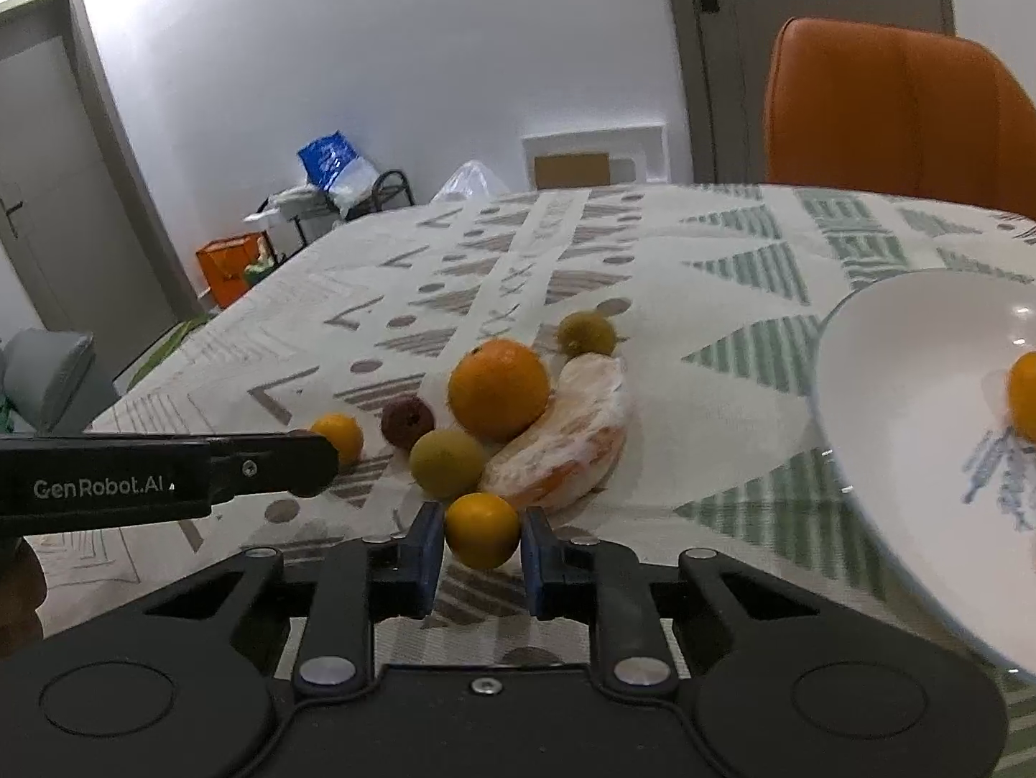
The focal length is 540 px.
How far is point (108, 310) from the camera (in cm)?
212.0
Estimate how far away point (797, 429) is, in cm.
18.4
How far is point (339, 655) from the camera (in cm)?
5.9
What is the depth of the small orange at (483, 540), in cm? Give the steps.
Real size ≈ 2.0 cm
Opposite edges: (483, 492), (483, 570)
Size in pixels = 570 − 492 = 78 px
Depth = focal length × real size ÷ size in pixels = 540 × 2.0 ÷ 78 = 13.8 cm
